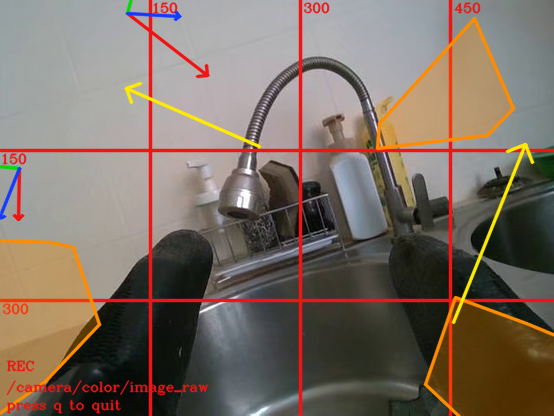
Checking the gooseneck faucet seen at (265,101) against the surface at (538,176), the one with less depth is the gooseneck faucet seen at (265,101).
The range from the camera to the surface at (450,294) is 7 cm.
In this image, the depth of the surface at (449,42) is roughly 59 cm.
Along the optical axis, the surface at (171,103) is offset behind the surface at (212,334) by 12 cm.
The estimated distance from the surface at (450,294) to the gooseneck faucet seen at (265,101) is 33 cm.
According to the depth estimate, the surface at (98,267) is 57 cm from the camera.
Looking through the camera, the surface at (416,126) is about 58 cm away.
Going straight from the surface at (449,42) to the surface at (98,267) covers 69 cm.
